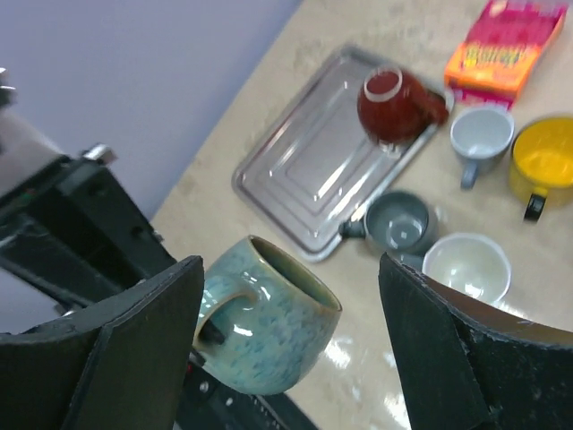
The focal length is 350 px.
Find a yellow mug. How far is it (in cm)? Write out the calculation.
Pixel: (542, 151)
Endpoints: (541, 119), (541, 213)
Span in pixels = 213 − 119 = 94 px
Physical span ≈ 11.0 cm
Distance from the camera = focal length × physical span ÷ span in pixels = 350 × 11.0 ÷ 94 = 41.0 cm
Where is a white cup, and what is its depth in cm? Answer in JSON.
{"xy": [466, 262], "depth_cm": 40.1}
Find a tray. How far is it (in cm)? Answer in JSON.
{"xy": [315, 172], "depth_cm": 61.1}
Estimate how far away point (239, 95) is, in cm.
75.1
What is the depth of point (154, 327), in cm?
9.7
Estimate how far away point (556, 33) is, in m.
0.482
